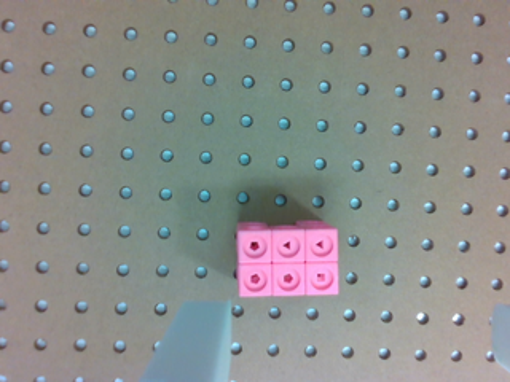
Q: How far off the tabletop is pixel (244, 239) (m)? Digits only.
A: 0.040
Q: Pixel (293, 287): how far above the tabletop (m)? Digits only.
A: 0.040
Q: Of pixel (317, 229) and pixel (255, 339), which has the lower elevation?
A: pixel (255, 339)
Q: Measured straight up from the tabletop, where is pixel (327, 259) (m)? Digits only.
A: 0.040
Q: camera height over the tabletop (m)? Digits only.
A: 0.322
